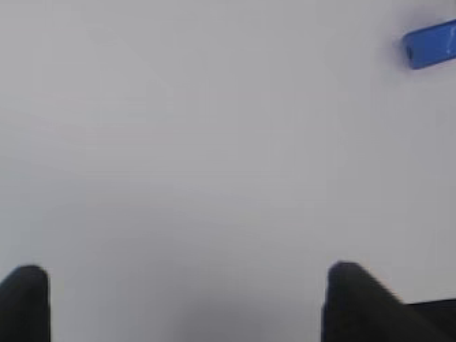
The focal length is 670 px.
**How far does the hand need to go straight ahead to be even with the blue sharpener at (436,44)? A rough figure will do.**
Approx. 24 cm.

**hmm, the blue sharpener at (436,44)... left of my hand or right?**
Right.

